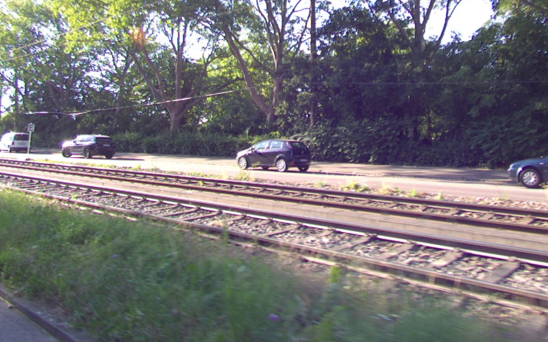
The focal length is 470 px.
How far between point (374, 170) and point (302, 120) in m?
7.78

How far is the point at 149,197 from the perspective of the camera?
35.3 feet

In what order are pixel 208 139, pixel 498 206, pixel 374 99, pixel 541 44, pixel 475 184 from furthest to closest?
pixel 208 139, pixel 374 99, pixel 541 44, pixel 475 184, pixel 498 206

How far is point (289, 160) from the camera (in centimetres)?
2115

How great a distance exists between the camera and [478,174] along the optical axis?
744 inches

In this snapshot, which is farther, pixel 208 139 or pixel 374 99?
pixel 208 139

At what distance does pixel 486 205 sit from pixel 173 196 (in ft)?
22.0

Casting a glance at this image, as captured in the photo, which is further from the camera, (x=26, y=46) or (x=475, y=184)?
(x=26, y=46)

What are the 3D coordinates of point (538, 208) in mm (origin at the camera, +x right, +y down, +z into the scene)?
(4947, 700, 8565)

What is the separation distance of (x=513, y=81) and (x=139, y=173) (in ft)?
53.4

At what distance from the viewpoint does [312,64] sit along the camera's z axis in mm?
28100

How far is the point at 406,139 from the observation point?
945 inches

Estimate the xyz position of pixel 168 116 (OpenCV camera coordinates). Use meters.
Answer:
(-9.31, -4.77, 42.87)

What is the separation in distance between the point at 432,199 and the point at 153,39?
46104mm

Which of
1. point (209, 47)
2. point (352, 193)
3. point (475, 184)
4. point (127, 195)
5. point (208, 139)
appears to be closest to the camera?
point (352, 193)

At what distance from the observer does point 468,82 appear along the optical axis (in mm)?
21407

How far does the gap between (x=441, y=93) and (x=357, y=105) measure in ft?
17.2

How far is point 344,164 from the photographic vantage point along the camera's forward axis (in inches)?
1022

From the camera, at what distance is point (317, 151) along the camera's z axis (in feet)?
88.9

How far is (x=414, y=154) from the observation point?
23.3 m

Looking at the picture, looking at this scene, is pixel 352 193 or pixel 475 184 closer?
pixel 352 193

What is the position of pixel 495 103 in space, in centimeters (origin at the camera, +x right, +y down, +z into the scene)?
(961, -280, 1965)

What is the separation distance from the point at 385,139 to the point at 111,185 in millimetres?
14815
